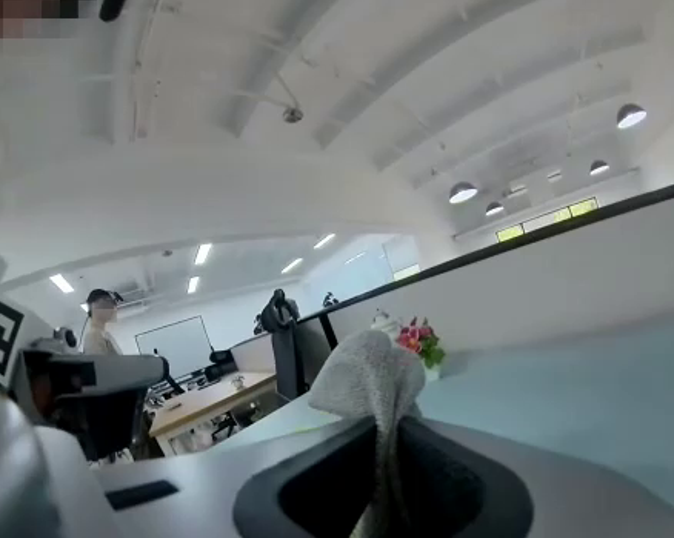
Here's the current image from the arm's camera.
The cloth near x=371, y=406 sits 9.0 centimeters from the camera.
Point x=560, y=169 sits 360.0 centimeters from the camera.
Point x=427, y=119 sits 351.7 centimeters from the camera.
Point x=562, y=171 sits 358.9 centimeters from the camera.
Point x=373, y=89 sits 286.2 centimeters from the camera.
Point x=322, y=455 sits 6.5 centimeters from the camera.
